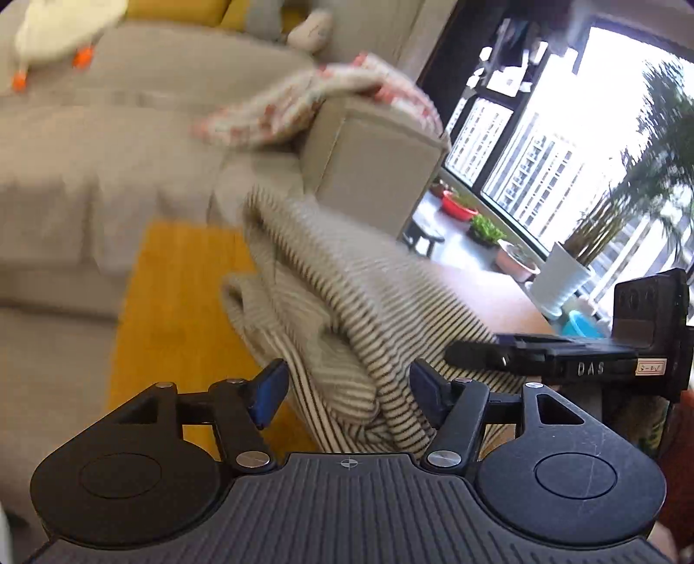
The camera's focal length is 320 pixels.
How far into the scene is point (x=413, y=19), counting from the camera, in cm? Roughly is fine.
About 76 cm.
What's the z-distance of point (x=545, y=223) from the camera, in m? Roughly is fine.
2.18 m.
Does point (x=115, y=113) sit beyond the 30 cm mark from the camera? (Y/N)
Y
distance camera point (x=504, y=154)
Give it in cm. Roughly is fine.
About 251 cm.
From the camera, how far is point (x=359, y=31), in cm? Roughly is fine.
That's 88 cm.
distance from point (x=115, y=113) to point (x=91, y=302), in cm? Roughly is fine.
Close to 51 cm.
